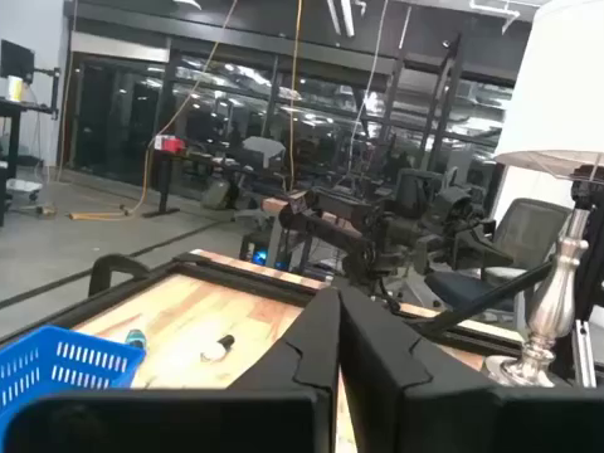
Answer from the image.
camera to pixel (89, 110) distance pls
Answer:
5.22m.
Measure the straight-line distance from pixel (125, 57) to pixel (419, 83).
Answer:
3.57m.
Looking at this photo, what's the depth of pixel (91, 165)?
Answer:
5.34m.
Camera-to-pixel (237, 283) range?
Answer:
0.81m.
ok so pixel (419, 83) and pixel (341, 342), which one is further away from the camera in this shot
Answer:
Pixel (419, 83).
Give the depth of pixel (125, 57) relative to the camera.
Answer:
5.04m.
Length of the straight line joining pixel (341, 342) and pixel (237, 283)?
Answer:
0.74m.
